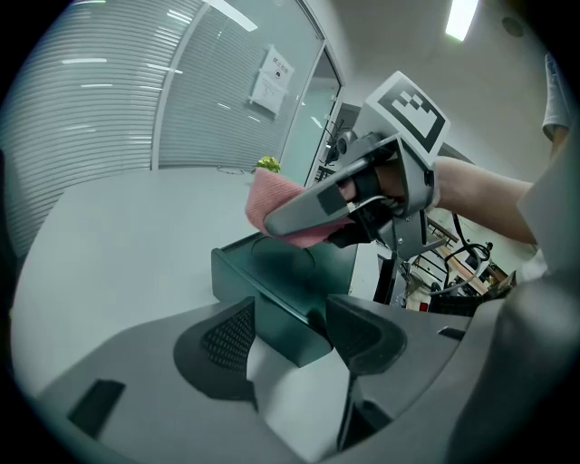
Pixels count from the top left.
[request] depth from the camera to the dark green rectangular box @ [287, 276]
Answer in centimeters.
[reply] 12.7
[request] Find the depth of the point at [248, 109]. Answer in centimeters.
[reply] 72.3
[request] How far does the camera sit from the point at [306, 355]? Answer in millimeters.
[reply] 96
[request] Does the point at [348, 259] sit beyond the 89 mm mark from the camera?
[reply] Yes
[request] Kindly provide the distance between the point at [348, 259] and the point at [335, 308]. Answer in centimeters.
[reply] 13.9
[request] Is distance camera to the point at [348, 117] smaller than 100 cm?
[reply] No
